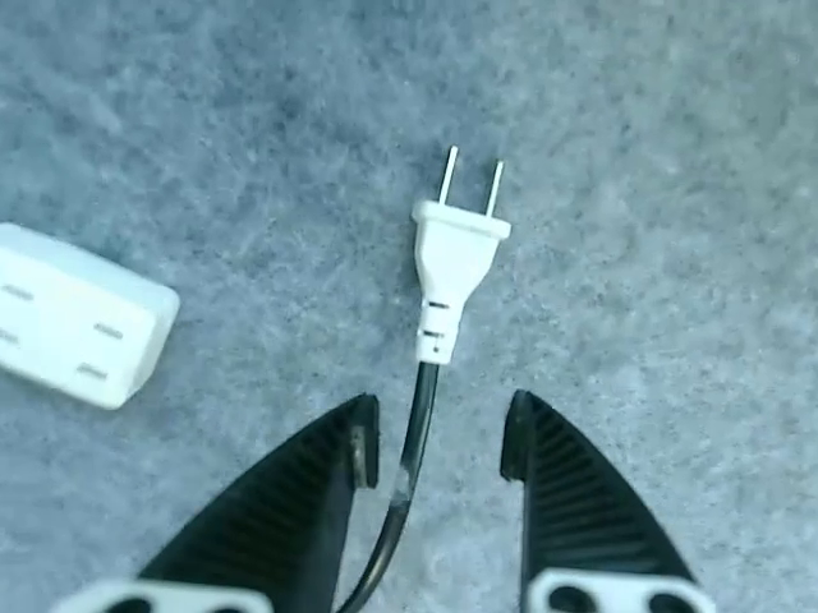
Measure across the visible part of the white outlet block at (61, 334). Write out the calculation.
Physical size ≈ 3.4 cm
Opposite edges: (42, 382), (94, 255)
Size in the image = √((94 - 42)² + (382 - 255)²) = 137 px
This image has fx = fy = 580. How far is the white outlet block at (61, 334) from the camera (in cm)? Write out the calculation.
Distance = focal length · physical size / size in the image = 580 · 3.4 / 137 = 14.4 cm
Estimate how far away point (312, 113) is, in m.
0.142
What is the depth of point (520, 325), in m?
0.160
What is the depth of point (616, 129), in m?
0.145
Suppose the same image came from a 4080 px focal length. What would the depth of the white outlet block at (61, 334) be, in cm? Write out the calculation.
Distance = focal length · physical size / size in the image = 4080 · 3.4 / 137 = 101.3 cm
